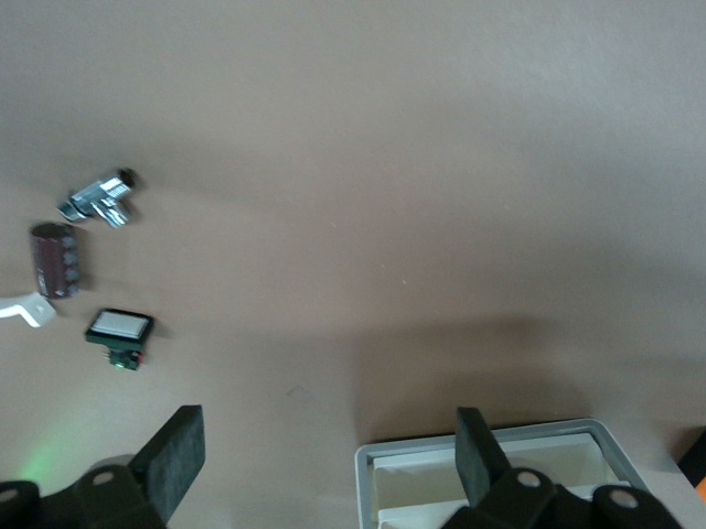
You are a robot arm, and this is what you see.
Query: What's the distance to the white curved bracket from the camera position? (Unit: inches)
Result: 15.0 inches.
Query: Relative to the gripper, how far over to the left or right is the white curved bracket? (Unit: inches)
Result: Left 11.1 inches.
